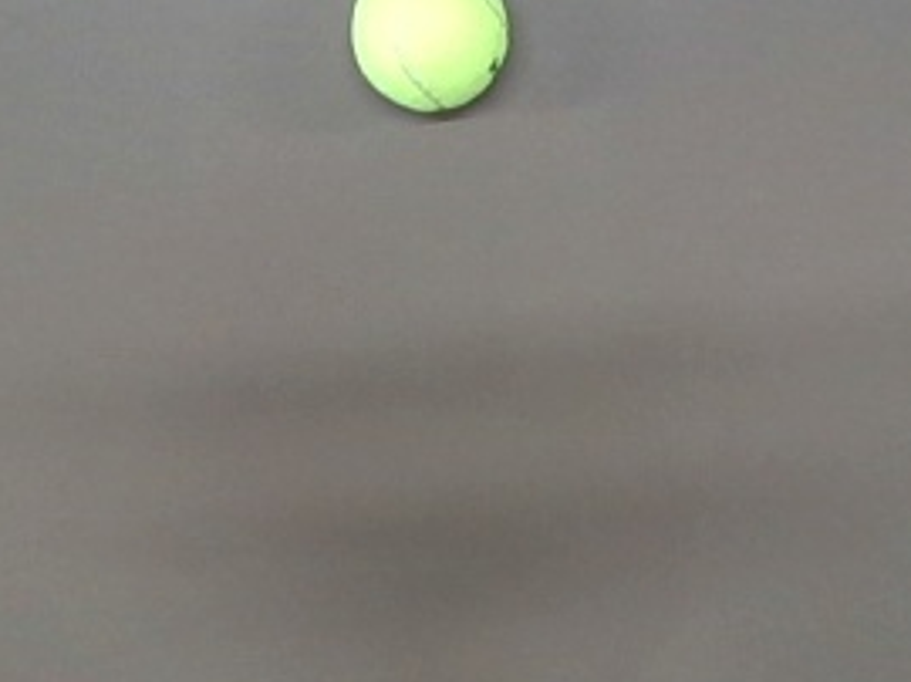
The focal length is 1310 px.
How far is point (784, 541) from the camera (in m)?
0.642
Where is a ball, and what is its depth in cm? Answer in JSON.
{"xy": [426, 32], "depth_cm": 53.3}
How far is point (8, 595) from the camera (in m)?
0.656
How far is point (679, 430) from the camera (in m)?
0.629
